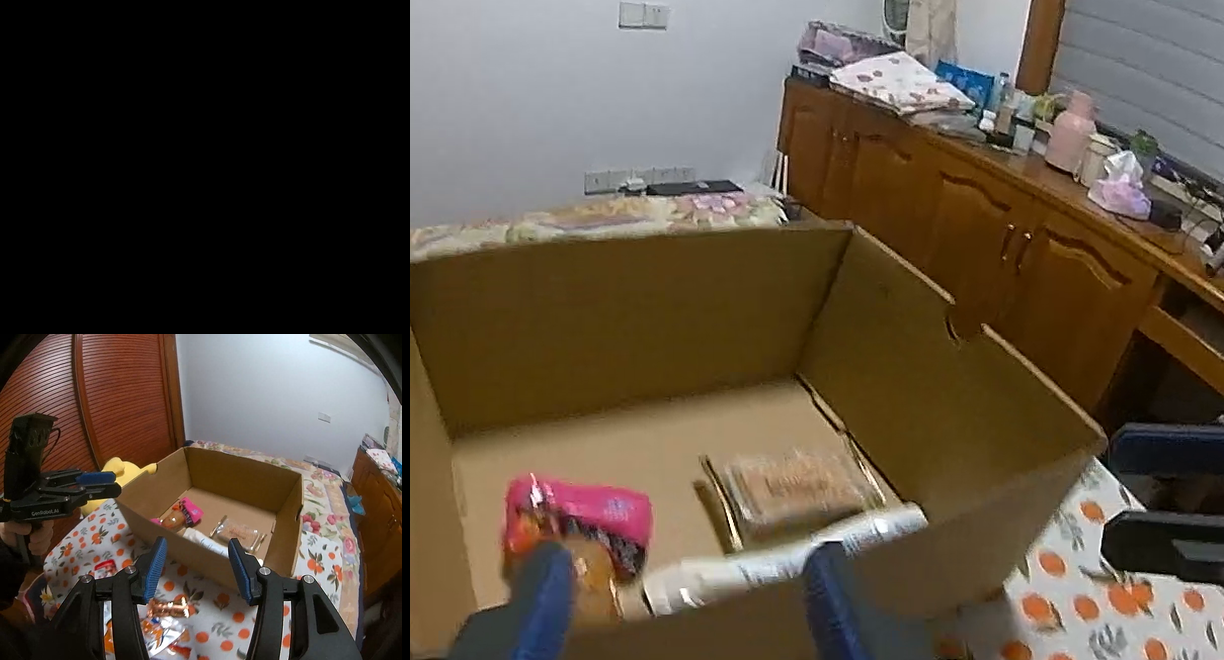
more distant of the spot at pixel column 1029, row 469 / the spot at pixel column 431, row 520: spot at pixel column 1029, row 469
the cardboard box at column 951, row 535 depth from viewpoint (millimeters): 228
line length the spot at pixel column 759, row 93 to the cardboard box at column 951, row 535 (millimeters): 2236
